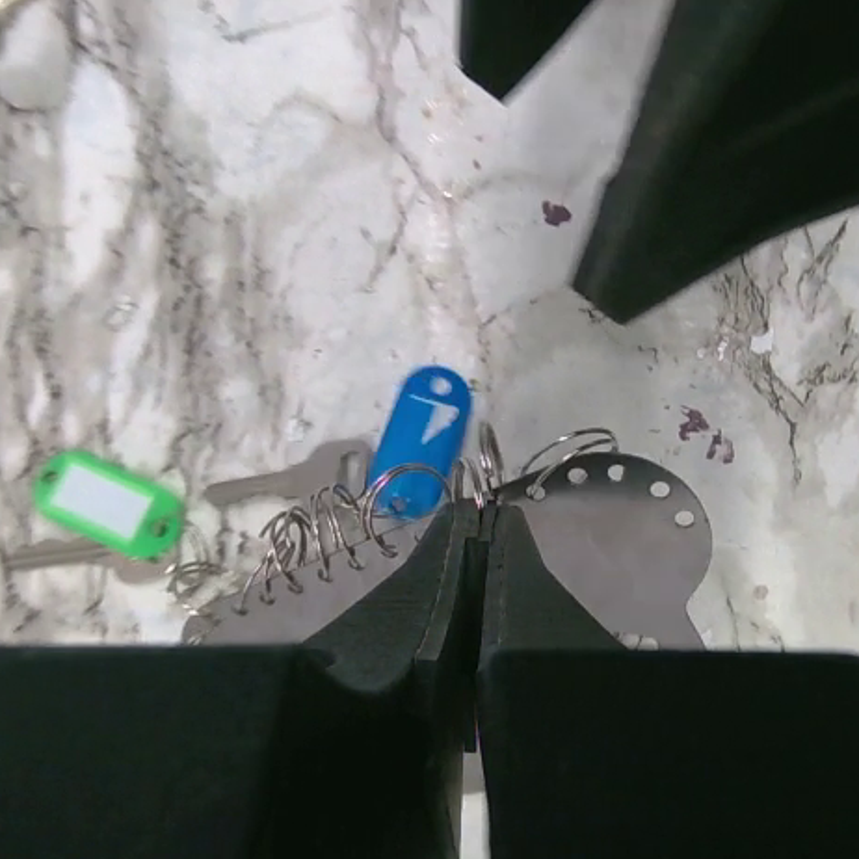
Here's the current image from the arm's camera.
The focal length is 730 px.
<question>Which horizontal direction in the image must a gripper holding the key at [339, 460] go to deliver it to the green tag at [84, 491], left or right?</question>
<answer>left</answer>
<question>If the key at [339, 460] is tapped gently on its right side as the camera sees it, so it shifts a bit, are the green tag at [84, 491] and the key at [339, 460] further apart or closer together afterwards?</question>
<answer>closer together</answer>
